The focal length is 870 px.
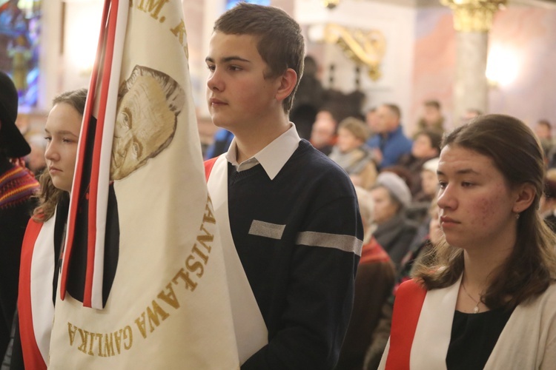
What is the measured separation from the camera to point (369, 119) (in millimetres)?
12156

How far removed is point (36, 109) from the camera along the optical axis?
595 inches

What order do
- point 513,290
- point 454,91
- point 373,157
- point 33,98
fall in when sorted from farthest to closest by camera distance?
point 33,98, point 454,91, point 373,157, point 513,290

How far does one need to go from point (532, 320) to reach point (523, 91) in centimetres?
1399

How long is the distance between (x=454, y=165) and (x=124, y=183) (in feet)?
2.94

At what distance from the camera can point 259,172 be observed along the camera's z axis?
2.49 meters

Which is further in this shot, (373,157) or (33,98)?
(33,98)

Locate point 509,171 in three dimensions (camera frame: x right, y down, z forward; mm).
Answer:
(625, -37, 2344)

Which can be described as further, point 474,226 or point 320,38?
point 320,38

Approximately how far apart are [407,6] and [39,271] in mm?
14073

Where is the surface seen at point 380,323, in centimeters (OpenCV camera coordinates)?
(51, 68, 429)

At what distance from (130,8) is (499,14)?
1482 cm

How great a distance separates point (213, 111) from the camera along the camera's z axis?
8.00ft

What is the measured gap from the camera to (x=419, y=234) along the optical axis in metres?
6.04

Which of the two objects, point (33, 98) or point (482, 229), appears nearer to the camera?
point (482, 229)

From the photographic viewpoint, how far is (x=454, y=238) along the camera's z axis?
2336mm

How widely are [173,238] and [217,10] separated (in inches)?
557

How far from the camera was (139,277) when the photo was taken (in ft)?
6.65

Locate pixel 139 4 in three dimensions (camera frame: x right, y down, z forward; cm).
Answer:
(-33, -44, 210)

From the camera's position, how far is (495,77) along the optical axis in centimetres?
1566

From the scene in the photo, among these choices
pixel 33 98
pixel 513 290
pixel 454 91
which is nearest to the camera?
pixel 513 290

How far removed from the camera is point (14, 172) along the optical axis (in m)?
3.23

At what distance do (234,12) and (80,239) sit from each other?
79 cm
